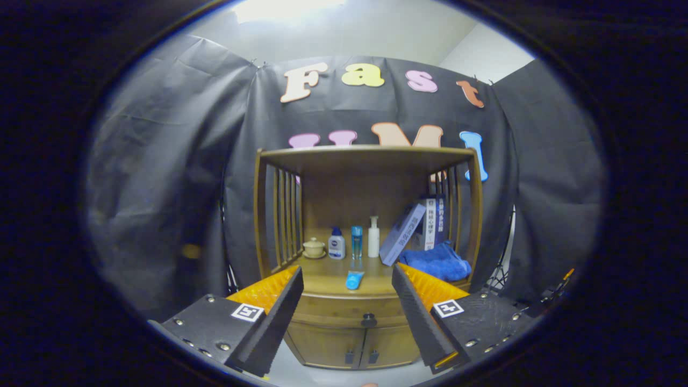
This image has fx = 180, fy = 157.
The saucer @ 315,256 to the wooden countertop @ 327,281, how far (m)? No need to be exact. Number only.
0.20
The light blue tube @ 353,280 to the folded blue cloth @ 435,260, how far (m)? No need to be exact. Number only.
0.22
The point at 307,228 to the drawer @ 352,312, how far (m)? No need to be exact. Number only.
0.45
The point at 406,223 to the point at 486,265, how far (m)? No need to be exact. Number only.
0.73
